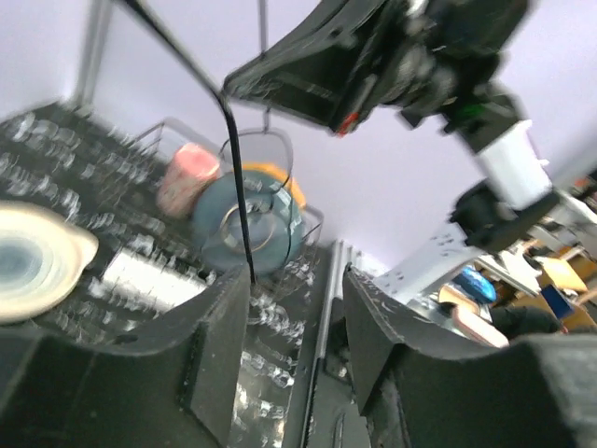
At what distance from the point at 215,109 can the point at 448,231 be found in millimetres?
588

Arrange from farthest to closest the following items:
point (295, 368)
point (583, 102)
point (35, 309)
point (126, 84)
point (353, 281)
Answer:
point (126, 84)
point (583, 102)
point (295, 368)
point (35, 309)
point (353, 281)

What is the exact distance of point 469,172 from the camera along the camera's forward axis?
0.85 meters

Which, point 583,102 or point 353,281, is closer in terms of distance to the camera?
point 353,281

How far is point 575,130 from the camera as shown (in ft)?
2.48

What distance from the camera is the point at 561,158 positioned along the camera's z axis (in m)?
0.79

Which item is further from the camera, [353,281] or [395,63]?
[395,63]

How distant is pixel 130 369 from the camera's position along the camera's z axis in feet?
0.15

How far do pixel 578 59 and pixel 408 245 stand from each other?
1.756 feet

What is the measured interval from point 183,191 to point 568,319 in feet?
8.78

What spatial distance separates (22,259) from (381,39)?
1.848ft

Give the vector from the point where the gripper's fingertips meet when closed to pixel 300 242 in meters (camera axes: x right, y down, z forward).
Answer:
(0.004, 0.009, 0.563)

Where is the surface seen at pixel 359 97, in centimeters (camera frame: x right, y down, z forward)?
(4.4, -9.5, 26.6)

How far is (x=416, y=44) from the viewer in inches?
10.43

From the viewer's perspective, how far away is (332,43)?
24.0 cm

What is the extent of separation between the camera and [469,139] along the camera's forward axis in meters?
0.34

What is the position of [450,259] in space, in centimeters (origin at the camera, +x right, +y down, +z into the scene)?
(22.9, 5.0, 55.4)

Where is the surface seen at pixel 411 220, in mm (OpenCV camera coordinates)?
(292, -18, 950)

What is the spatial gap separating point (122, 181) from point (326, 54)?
0.63m

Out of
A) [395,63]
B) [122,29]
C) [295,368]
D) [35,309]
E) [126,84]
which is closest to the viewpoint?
[395,63]

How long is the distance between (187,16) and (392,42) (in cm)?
65.9

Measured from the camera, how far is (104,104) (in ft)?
2.90

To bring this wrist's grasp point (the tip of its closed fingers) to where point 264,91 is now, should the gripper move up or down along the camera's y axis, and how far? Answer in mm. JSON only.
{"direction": "up", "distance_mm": 114}

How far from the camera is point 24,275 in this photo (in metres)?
0.51

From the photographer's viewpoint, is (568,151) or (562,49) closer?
(562,49)

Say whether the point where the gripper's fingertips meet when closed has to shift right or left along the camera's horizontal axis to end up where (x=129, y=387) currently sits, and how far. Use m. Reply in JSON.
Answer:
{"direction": "left", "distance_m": 0.022}

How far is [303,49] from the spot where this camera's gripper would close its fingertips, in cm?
16.5
